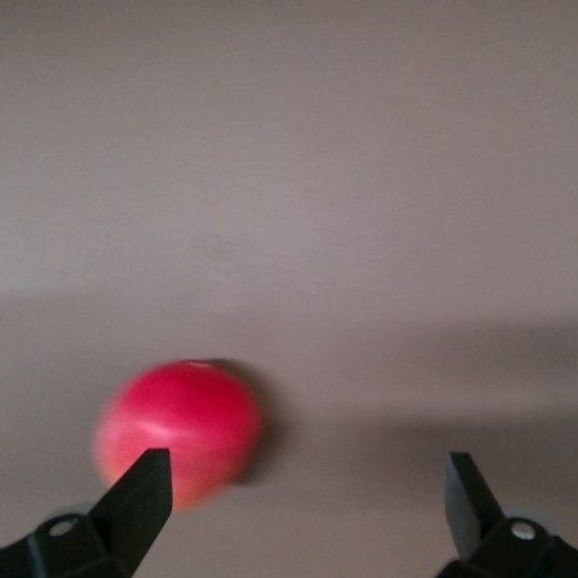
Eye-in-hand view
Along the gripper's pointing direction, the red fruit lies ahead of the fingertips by 6.7 cm.
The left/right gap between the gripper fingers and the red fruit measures 6.6 cm left.
